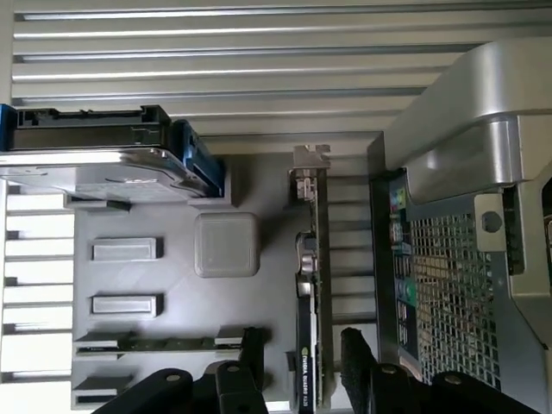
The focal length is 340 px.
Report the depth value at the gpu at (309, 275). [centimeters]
The gpu at (309, 275) is at a depth of 21.7 centimeters.
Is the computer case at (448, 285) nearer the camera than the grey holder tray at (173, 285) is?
Yep.
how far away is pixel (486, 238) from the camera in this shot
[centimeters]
Along the camera's viewing axis, pixel (486, 238) is 14.1 centimeters out.
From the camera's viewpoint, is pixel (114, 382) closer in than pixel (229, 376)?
Nope.
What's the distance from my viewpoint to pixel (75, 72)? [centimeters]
Relative to the camera, pixel (75, 72) sits at a depth of 31.1 centimeters.
